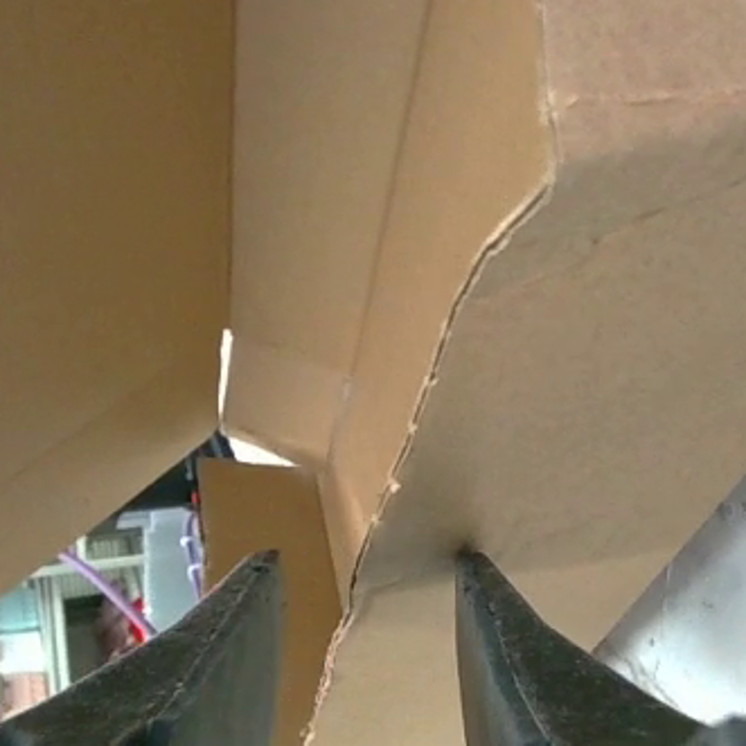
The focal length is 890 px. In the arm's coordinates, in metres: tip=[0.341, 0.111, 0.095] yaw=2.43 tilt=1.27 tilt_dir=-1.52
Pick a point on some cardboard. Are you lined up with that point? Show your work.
Cardboard: pixel (582, 179)
Going straight down, the gripper lands at: (408, 566)
Gap right in the picture ~ 0.066 m
Gap up in the picture ~ 0.053 m
Picture right, in the arm's axes = (cos(yaw), sin(yaw)) = (cos(2.43), sin(2.43)) = (-0.757, 0.653)
Picture up, in the arm's axes = (-sin(yaw), cos(yaw)) = (-0.653, -0.757)
Move = gap right * picture right + gap up * picture up = 0.066 * (-0.757, 0.653) + 0.053 * (-0.653, -0.757) = (-0.085, 0.003) m
Target = tip + move = (0.341, 0.111) + (-0.085, 0.003) = (0.256, 0.114) m
Distance to move = sqrt((-0.085)**2 + 0.003**2) = 0.085 m
Lined up (within 0.02 m)? 0.085 >= 0.02, so no
